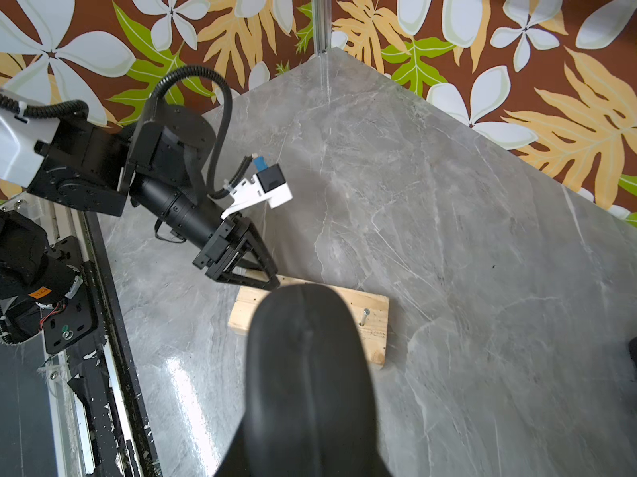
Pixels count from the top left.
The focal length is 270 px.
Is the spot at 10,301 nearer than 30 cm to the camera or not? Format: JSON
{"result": false}
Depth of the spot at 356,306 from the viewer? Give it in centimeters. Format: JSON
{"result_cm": 38}
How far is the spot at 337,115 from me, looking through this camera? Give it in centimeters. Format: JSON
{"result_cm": 61}
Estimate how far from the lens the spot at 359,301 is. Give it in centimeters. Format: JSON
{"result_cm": 38}
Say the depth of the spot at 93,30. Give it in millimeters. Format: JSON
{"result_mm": 469}
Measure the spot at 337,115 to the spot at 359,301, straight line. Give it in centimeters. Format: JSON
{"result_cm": 41}
